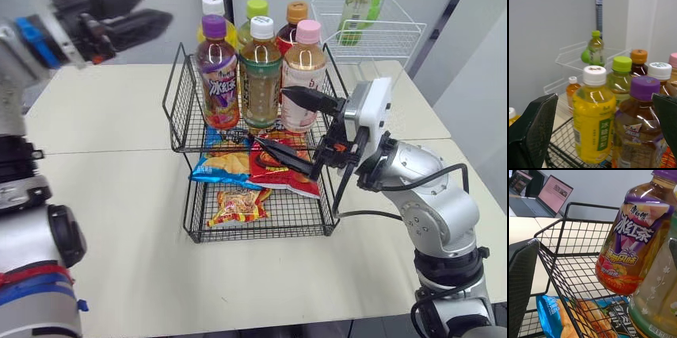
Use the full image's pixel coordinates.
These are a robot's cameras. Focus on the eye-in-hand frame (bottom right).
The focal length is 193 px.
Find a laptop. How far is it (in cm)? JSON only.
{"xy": [550, 196], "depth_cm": 123.2}
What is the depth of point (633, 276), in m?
0.202
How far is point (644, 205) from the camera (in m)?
0.179
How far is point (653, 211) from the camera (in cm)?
17.6
